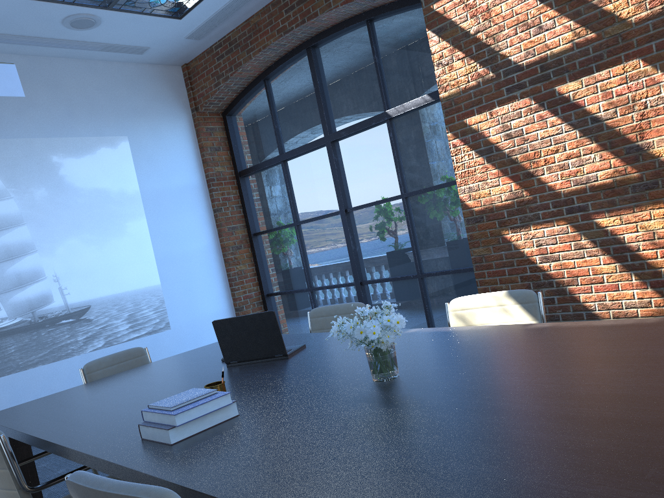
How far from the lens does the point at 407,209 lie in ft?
19.2

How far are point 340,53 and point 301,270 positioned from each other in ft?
8.53

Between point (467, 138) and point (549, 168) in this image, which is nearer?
point (549, 168)

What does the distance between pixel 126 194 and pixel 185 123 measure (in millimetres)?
1294

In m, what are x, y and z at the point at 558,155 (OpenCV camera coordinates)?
(1.66, -0.85, 4.21)

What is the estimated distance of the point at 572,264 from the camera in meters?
4.29

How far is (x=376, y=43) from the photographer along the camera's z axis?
227 inches

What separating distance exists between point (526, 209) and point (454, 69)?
1.30 meters

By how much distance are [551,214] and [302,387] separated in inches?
109

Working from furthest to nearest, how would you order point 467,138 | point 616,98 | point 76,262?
point 76,262 > point 467,138 > point 616,98

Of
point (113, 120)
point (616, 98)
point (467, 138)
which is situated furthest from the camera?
point (113, 120)

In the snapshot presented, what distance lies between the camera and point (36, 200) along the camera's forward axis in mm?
6050

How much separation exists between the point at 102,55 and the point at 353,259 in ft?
12.1

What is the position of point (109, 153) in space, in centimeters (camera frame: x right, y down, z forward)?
(-257, -137, 664)

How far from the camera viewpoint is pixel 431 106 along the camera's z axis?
5451 millimetres

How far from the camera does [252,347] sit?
10.4ft

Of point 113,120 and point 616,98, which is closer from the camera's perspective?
point 616,98

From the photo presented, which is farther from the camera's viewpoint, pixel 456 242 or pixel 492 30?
pixel 456 242

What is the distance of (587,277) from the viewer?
13.8ft

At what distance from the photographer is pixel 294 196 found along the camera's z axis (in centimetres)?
706

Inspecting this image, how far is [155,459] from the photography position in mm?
1865

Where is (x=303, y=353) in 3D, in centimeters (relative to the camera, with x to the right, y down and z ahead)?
(-16, 45, 318)

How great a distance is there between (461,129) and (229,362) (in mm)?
2785
